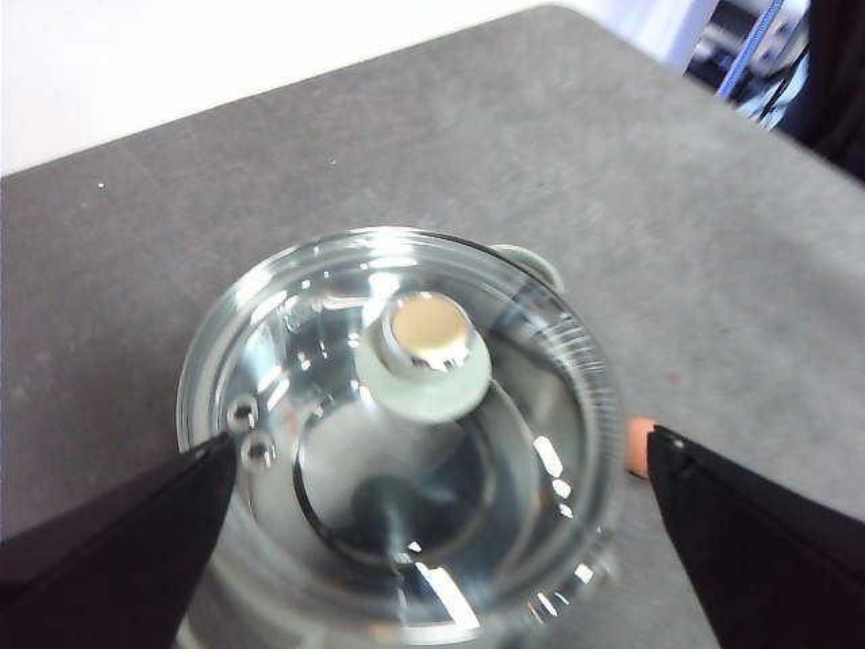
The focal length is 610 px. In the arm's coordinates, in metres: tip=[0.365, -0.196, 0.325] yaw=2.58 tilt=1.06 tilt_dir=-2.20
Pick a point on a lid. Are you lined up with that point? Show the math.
Lid: pixel (415, 402)
Where the gripper would land, going straight down: (396, 641)
Error right in the picture ≈ 0.001 m
Error up in the picture ≈ 0.095 m
Picture right, in the arm's axes = (cos(yaw), sin(yaw)) = (cos(2.58), sin(2.58)) = (-0.846, 0.533)
Picture up, in the arm's axes = (-sin(yaw), cos(yaw)) = (-0.533, -0.846)
Move = error right · picture right + error up · picture up = 0.001 · (-0.846, 0.533) + 0.095 · (-0.533, -0.846) = (-0.051, -0.080) m
New position = tip + move = (0.365, -0.196) + (-0.051, -0.080) = (0.314, -0.276) m
Length of the move = √((-0.051)² + (-0.080)²) = 0.095 m
Lined up (within 0.02 m)? 0.095 ≥ 0.02, so no
